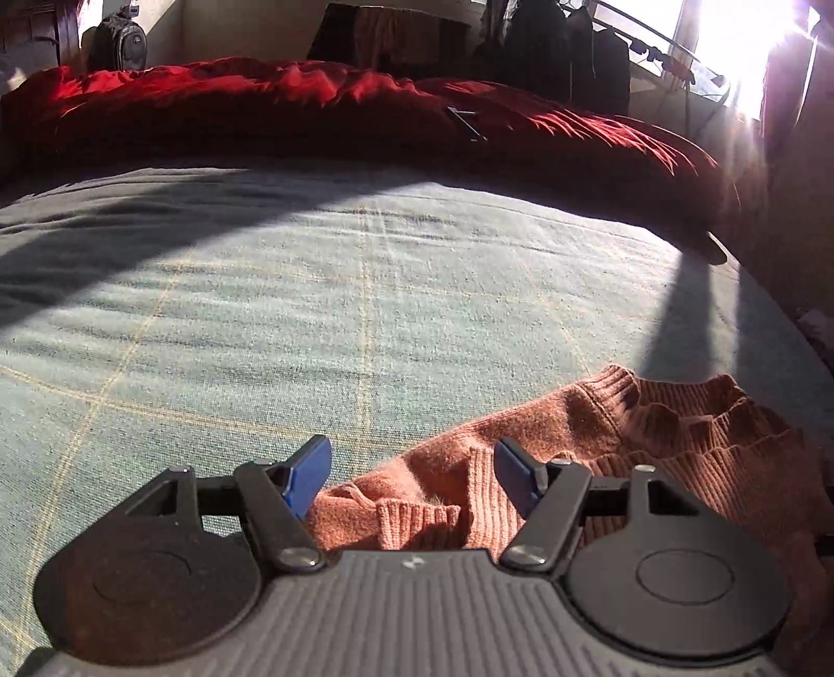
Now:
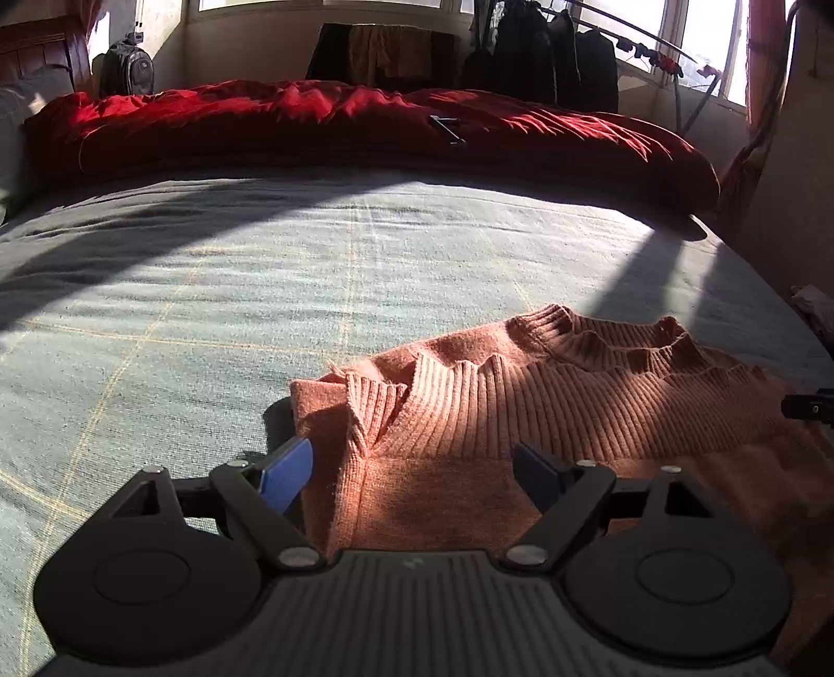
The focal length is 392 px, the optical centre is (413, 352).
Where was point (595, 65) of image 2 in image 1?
[609, 66]
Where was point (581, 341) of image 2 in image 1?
[650, 418]
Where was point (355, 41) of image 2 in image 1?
[362, 24]
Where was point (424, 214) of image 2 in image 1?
[446, 226]
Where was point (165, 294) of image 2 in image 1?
[128, 329]
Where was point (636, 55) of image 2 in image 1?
[649, 58]
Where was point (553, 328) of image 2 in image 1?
[620, 401]
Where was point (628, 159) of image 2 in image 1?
[655, 171]
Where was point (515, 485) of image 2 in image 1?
hidden
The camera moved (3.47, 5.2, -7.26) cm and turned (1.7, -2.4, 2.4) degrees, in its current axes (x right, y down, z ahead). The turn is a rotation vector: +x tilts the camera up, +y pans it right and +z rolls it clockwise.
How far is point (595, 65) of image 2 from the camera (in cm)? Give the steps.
Same point in image 1: (609, 66)
Lens distortion: too large to triangulate
Estimated depth ≈ 146.7 cm
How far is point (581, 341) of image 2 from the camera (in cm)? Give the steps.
Same point in image 1: (650, 418)
Lens distortion: too large to triangulate
Estimated depth ≈ 28.8 cm
